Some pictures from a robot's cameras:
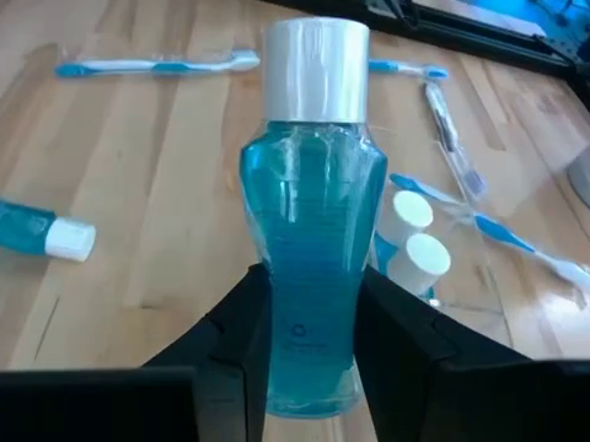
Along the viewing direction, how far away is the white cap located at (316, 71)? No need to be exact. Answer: Close to 0.08 m.
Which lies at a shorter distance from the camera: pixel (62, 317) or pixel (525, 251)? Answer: The nearer one is pixel (62, 317).
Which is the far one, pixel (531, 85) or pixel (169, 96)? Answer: I think pixel (531, 85).
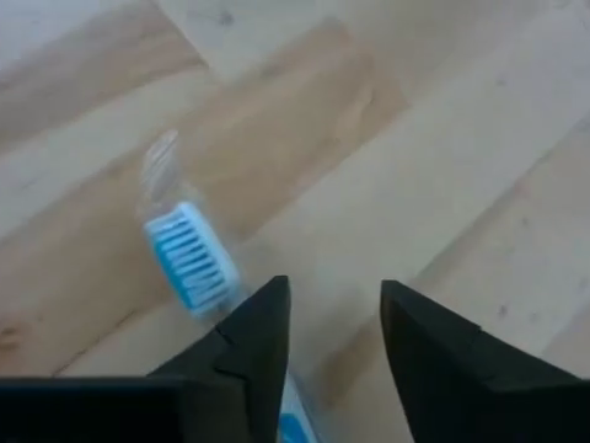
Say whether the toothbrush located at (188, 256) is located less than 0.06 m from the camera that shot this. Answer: no
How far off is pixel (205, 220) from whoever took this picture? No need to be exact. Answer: Pixel (205, 220) sits about 0.12 m away.
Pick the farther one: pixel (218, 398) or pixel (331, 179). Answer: That would be pixel (331, 179).
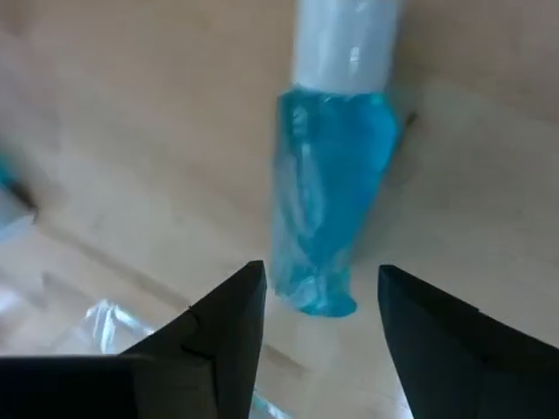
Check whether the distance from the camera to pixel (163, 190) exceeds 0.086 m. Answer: yes
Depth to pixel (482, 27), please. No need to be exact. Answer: The depth is 0.08 m.
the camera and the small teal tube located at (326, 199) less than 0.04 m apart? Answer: no
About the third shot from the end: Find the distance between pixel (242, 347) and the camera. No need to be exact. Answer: Pixel (242, 347) sits about 0.06 m away.
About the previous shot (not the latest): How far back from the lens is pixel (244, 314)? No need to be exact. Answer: Depth: 0.08 m.
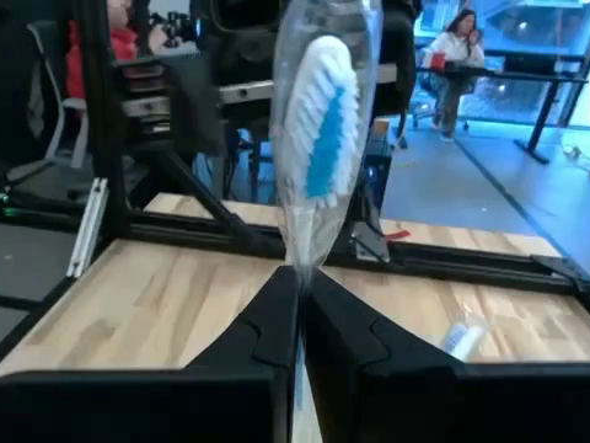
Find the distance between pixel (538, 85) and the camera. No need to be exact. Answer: 3.98 m, roughly.
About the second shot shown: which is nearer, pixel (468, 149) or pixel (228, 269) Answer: Pixel (228, 269).
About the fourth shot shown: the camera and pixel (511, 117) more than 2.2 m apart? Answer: yes
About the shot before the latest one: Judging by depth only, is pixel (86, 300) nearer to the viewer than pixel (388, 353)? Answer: no
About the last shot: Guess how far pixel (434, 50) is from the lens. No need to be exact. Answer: Depth: 3.72 m.
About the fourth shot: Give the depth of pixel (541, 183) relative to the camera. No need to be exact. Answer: Somewhere near 3.28 m.
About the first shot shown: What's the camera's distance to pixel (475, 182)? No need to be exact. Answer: About 0.36 m.
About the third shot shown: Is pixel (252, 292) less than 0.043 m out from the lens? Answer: no
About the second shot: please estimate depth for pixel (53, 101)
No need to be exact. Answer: Estimated at 0.12 m.
